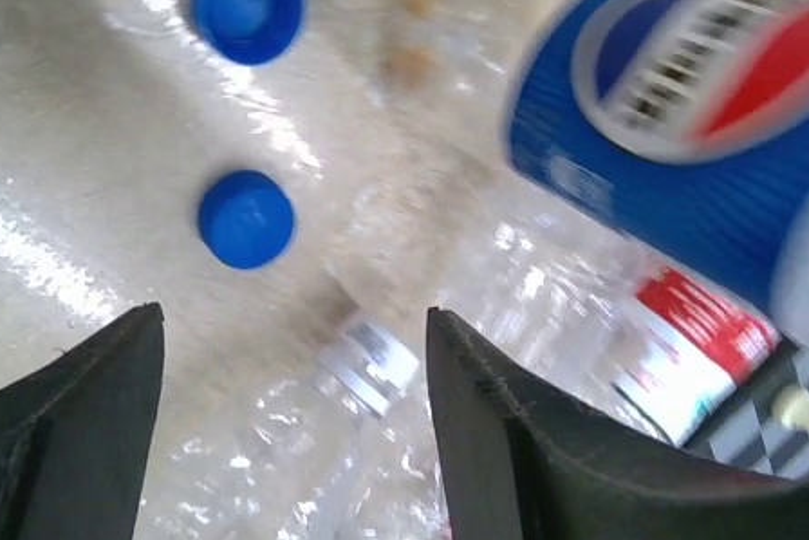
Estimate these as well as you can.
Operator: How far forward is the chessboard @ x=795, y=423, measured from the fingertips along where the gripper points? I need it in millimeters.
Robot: The chessboard @ x=795, y=423: 100 mm.
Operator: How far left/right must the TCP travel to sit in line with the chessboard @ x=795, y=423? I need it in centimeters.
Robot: 29.2 cm to the right, more or less.
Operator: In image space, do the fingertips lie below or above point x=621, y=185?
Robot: The fingertips appear below point x=621, y=185 in the picture.
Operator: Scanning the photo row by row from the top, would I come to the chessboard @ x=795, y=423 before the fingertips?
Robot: No.
